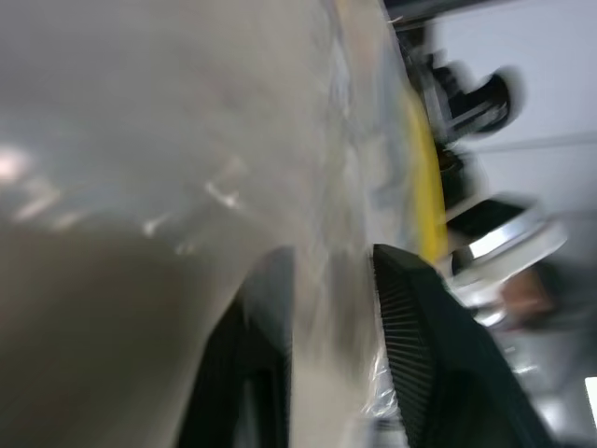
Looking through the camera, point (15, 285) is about 7.5 centimetres away.
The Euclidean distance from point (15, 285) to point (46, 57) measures 5.2 centimetres.
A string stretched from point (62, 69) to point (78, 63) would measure 0.4 centimetres.
